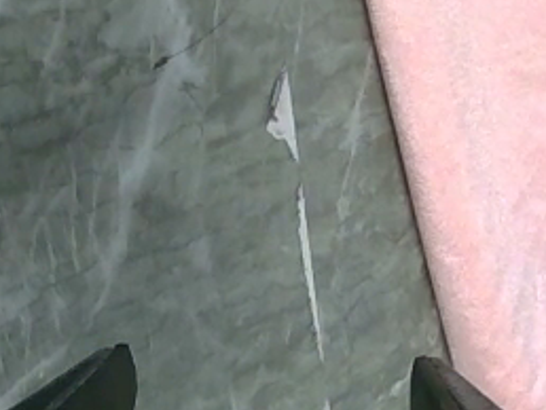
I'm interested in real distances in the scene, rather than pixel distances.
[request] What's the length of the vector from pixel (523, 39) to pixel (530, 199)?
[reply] 2.5 inches.
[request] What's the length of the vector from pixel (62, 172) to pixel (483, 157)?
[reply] 6.2 inches.
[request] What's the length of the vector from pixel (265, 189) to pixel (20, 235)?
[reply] 3.0 inches.
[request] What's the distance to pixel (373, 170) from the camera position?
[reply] 11.1 inches.
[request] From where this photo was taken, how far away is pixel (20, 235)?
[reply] 8.8 inches.
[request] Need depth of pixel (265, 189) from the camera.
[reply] 10.3 inches.
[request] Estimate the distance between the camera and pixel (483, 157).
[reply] 12.1 inches.
